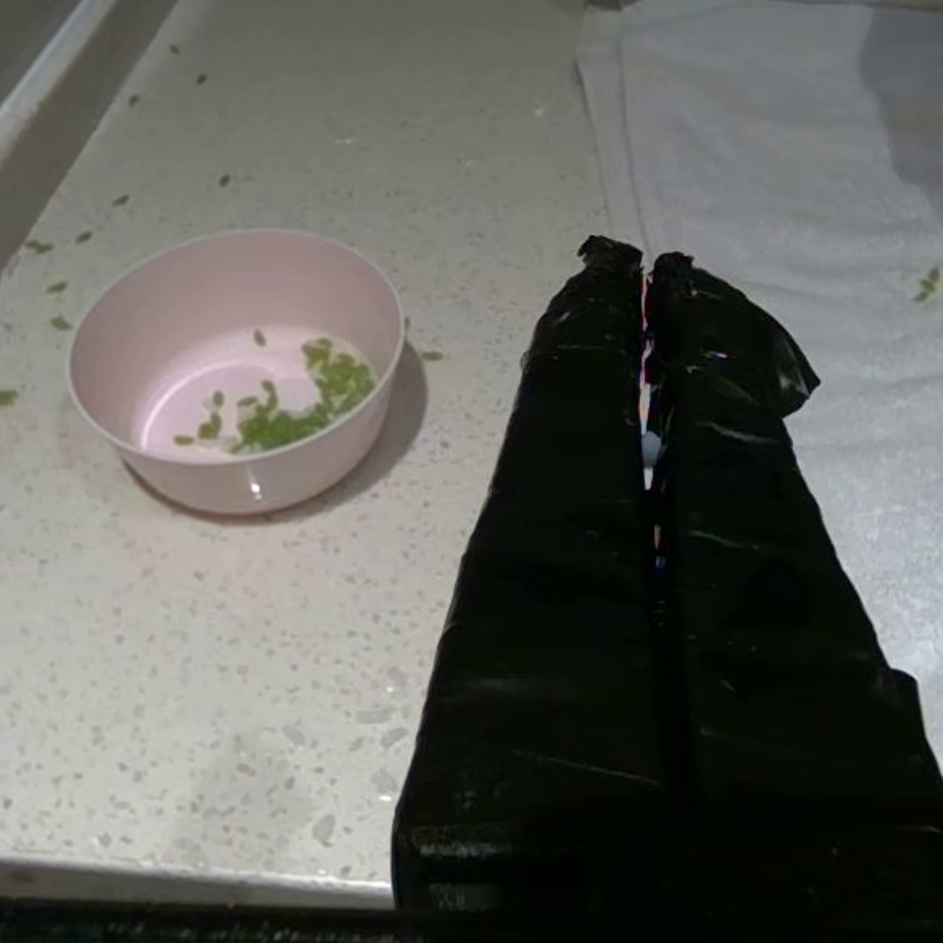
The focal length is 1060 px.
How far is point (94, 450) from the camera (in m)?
0.399
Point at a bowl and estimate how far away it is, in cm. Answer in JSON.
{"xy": [199, 328], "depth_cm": 42.2}
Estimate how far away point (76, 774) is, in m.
0.314
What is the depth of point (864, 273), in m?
0.468
